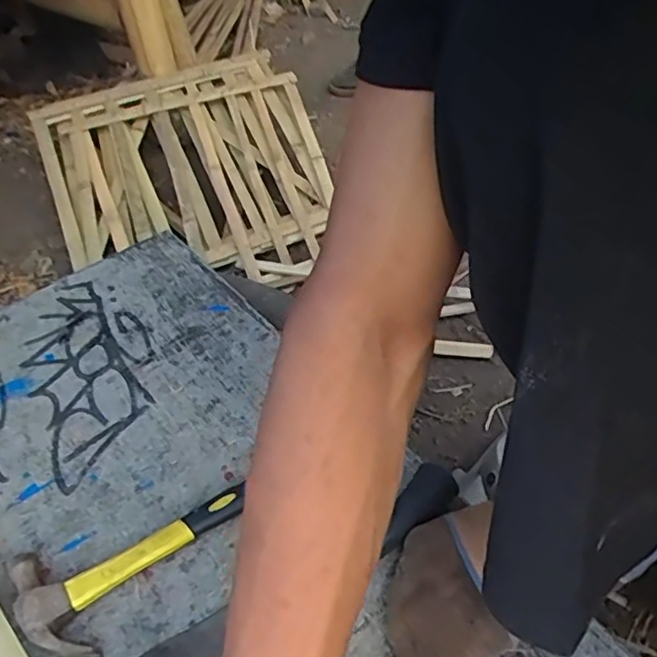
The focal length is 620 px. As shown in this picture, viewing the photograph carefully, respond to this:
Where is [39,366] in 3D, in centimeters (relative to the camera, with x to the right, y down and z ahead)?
(-29.0, 3.8, 62.7)

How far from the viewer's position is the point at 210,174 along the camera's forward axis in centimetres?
121.3

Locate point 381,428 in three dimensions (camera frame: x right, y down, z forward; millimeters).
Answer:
(25, 46, 289)

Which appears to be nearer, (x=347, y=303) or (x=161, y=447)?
(x=347, y=303)

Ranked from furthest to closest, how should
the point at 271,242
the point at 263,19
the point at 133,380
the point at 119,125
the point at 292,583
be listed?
1. the point at 263,19
2. the point at 119,125
3. the point at 271,242
4. the point at 133,380
5. the point at 292,583

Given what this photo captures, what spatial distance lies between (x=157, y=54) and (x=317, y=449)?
1280mm

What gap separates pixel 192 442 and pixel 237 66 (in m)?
1.080

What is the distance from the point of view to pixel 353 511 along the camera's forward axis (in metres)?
0.279

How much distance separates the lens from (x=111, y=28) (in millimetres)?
1515

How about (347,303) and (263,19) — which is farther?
(263,19)

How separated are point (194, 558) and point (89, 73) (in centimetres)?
153.9

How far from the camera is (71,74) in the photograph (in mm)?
1597

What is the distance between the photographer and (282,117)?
130.3 centimetres

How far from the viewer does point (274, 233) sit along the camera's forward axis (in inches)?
45.81

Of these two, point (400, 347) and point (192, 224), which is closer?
point (400, 347)

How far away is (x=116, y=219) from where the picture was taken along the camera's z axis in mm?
1222

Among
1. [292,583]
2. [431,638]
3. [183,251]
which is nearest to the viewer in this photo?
[292,583]

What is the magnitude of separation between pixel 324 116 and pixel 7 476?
3.706ft

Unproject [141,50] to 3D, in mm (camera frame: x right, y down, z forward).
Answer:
(-387, -575, 1289)

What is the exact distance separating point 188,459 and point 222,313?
181 mm

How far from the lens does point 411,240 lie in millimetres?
258

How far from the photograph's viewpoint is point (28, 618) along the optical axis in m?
0.431

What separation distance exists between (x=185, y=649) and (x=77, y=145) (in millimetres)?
1124
